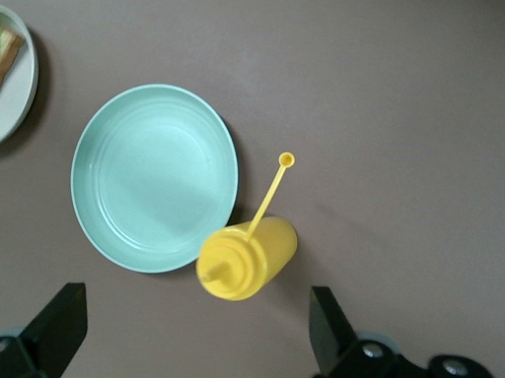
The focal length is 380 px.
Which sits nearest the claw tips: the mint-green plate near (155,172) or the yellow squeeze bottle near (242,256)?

The yellow squeeze bottle is nearer.

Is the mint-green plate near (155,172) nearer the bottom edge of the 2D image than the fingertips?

No.

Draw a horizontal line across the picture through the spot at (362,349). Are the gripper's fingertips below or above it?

The gripper's fingertips appear above the spot at (362,349) in the picture.

